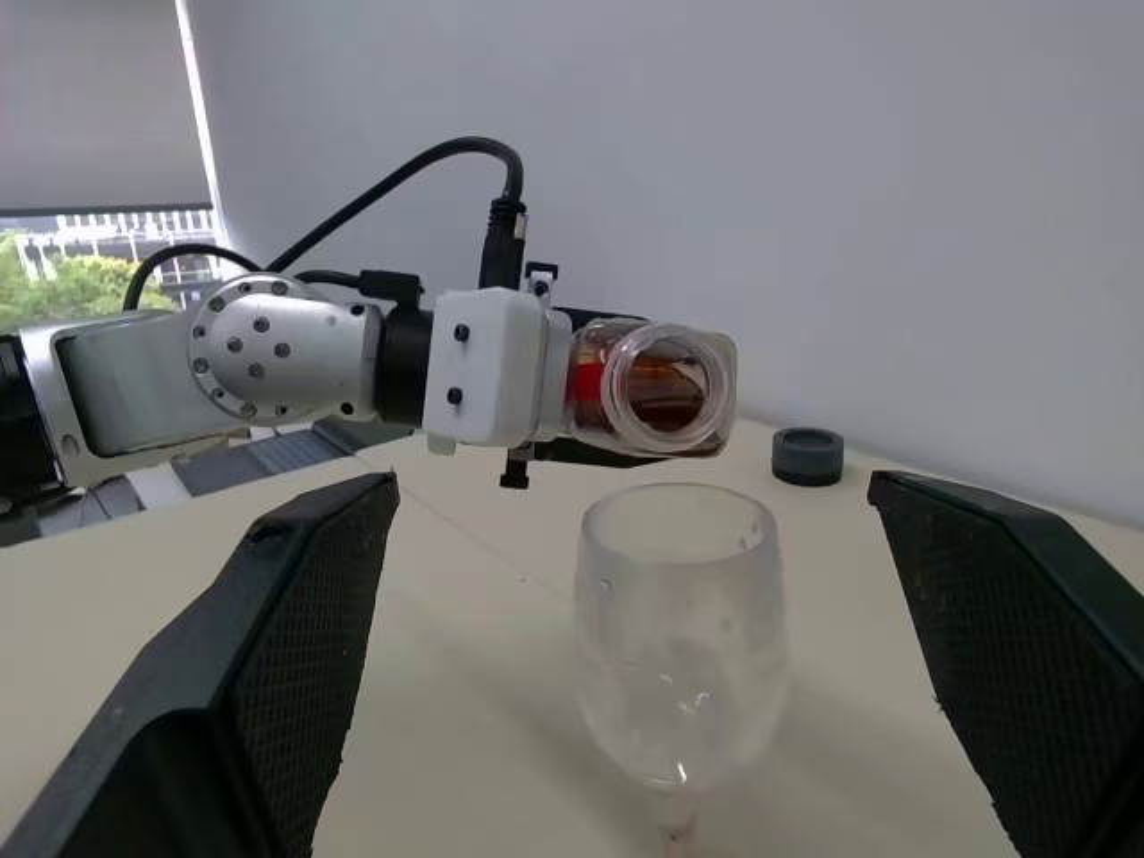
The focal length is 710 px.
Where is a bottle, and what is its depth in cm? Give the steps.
Position in the image: (649, 383)
Opposite edges: (569, 378), (736, 400)
Size in the image = √((736 - 569)² + (400 - 378)²) = 168 px
Physical size ≈ 5.5 cm
Distance = focal length × physical size / size in the image = 710 × 5.5 / 168 = 23.2 cm
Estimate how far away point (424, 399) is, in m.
0.242
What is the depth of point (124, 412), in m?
0.251
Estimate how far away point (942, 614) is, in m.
0.084
